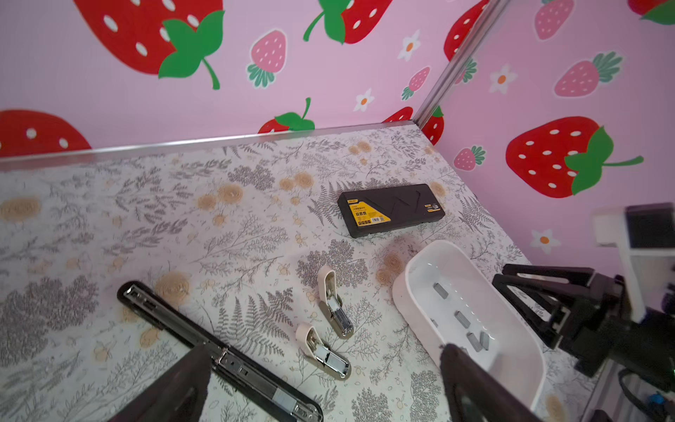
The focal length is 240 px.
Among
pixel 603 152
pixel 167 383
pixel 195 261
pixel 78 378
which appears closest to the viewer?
pixel 167 383

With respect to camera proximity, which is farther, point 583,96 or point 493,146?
point 493,146

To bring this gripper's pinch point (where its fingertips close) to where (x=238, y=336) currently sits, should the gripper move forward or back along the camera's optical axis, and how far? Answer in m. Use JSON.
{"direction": "forward", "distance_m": 0.225}

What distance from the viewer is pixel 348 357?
34.9 cm

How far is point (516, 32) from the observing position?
563 mm

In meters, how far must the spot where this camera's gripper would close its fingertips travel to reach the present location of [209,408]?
0.273

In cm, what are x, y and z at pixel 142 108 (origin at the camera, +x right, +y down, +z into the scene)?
(-30.8, -17.7, 39.3)

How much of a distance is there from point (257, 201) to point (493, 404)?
16.39 inches

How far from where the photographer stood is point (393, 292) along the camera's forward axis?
0.415 meters

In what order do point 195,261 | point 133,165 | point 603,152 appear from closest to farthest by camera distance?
1. point 195,261
2. point 133,165
3. point 603,152

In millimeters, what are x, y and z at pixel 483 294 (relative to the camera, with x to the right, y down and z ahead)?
(285, 124, 430)

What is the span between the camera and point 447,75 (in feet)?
2.280

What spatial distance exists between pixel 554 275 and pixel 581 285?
2.2 cm

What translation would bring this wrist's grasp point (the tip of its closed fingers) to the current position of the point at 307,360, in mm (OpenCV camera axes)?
(-27, 131, 236)

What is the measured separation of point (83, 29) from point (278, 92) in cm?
28.2

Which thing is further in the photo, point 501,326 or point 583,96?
point 583,96

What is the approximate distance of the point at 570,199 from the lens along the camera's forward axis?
551 millimetres

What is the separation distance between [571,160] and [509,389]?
1.604 ft

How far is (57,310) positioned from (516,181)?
91.8 centimetres

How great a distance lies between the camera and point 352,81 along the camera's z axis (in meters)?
0.560

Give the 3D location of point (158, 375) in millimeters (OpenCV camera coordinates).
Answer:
(-198, 168, 275)

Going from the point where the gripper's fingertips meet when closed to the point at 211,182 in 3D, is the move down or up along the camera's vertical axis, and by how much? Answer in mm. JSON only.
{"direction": "up", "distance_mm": 117}

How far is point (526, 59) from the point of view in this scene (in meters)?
0.561

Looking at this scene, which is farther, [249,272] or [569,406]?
[569,406]

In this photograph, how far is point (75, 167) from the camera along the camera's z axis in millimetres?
363

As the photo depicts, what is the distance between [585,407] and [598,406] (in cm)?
1.8

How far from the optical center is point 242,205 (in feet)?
1.380
